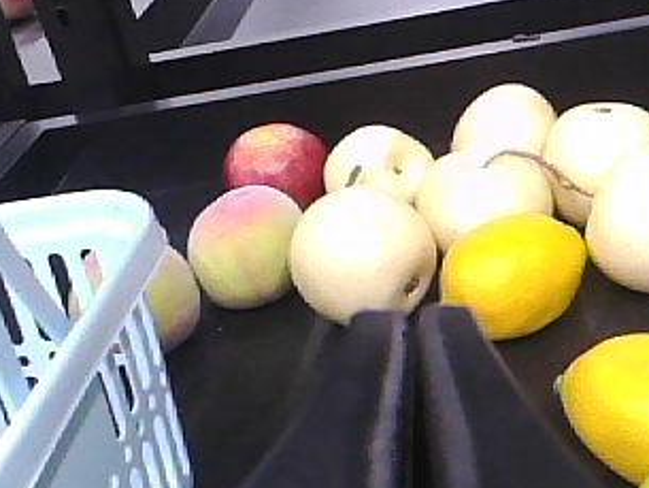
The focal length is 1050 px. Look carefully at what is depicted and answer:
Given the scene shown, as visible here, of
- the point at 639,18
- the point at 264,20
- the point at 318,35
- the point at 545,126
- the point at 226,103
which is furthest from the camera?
the point at 264,20

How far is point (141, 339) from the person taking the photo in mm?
477

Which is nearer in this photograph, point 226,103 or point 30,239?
point 30,239

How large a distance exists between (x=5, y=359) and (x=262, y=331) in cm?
31.0

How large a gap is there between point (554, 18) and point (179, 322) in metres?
0.430

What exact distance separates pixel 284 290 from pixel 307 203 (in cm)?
8.1

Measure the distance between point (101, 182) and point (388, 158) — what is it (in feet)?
0.963

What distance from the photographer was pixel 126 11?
91.8 centimetres

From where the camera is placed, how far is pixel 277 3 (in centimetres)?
125.5

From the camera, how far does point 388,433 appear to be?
91 millimetres

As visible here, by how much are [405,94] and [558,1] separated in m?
0.171

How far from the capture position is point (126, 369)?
1.522 ft

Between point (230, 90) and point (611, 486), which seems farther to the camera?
point (230, 90)

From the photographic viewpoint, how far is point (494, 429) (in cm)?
9.1

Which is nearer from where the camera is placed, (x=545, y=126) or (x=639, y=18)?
(x=545, y=126)

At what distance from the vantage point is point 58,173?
2.855 feet

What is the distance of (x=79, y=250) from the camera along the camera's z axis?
0.517 meters

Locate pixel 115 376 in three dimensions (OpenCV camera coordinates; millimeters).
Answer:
(-85, 53, 451)

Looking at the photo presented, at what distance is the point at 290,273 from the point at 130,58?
0.329 metres

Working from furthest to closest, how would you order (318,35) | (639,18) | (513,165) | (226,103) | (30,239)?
(318,35) → (226,103) → (639,18) → (513,165) → (30,239)

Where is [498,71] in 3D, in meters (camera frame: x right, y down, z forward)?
(0.133, -0.132, 0.794)

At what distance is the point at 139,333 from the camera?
475mm

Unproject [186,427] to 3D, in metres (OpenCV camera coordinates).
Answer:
(-0.075, 0.099, 0.602)
